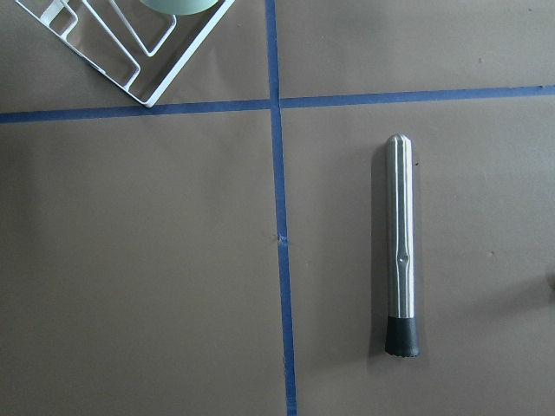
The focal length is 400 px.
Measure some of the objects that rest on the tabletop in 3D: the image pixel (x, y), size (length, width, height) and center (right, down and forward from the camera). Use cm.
1. stainless steel muddler: [401, 335], [20.6, 2.7, 2.4], [11.6, 3.4, 38.5] cm

